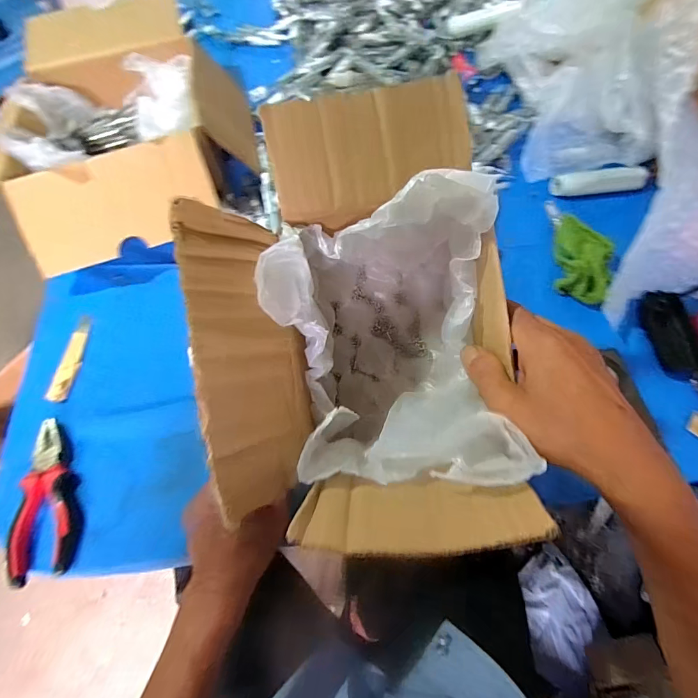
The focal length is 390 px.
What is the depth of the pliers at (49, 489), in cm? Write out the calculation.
Edge pixels: (56, 419), (16, 588)
True size across the line of sight: about 17.9 cm
Size in pixels = sqrt((56 - 16)^2 + (588 - 419)^2) = 174 px
Depth = focal length * true size / size in pixels = 390 * 17.9 / 174 = 40.1 cm
